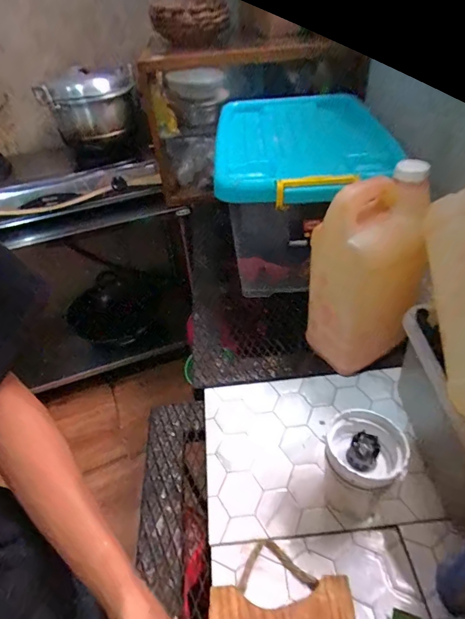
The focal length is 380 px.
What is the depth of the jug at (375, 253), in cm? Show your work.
Edge pixels: (370, 178), (359, 371)
Actual span ≈ 31.2 cm
Span in the image = √((370 - 359)² + (371 - 178)²) = 193 px
Distance from the camera = focal length · actual span / span in the image = 380 · 31.2 / 193 = 61.4 cm
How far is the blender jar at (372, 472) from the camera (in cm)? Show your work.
Edge pixels: (362, 409), (362, 522)
Actual span ≈ 14.6 cm
Span in the image = 522 - 409 = 113 px
Distance from the camera = focal length · actual span / span in the image = 380 · 14.6 / 113 = 49.1 cm
